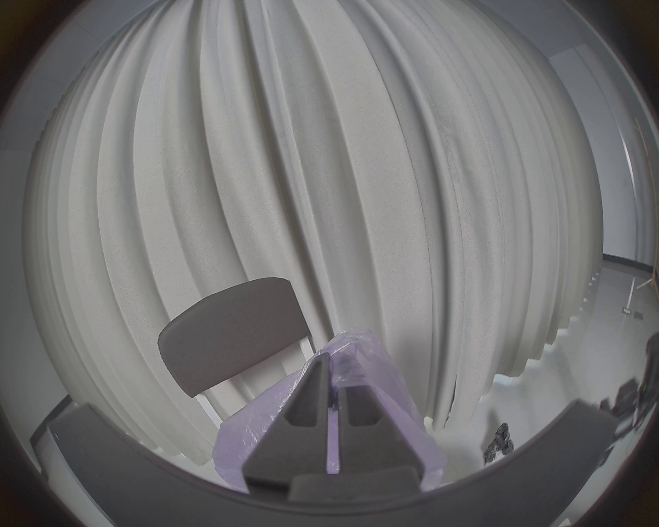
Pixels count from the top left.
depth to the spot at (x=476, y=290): 37.9 centimeters
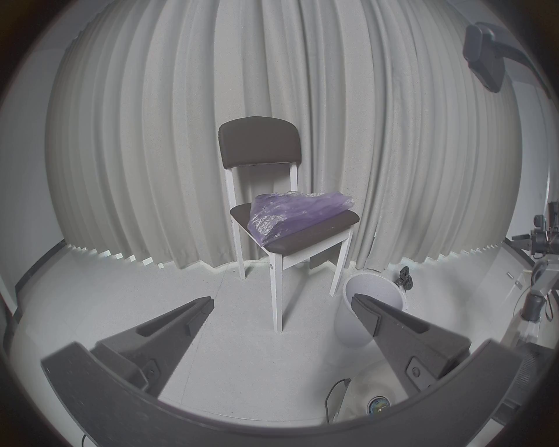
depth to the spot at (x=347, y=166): 66.9 centimeters
